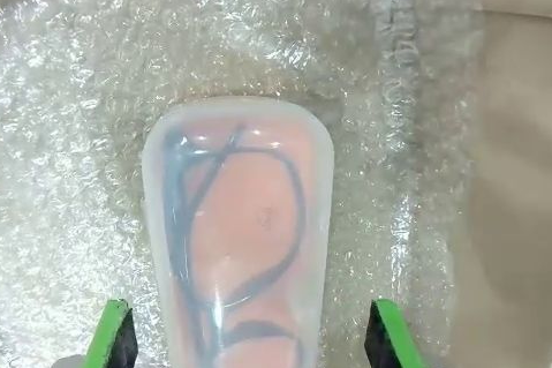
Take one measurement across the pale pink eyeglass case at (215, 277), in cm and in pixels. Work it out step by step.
Real size ≈ 6.0 cm
Opposite edges: (157, 277), (323, 277)
Apparent size = 323 - 157 = 166 px
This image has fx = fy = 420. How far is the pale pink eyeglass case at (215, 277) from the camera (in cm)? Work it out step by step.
Depth = focal length · real size / apparent size = 420 · 6.0 / 166 = 15.2 cm
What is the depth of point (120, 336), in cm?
11.5
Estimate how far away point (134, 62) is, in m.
0.122
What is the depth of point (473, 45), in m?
0.111
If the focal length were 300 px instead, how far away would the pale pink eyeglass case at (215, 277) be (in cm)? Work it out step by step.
Depth = focal length · real size / apparent size = 300 · 6.0 / 166 = 10.8 cm
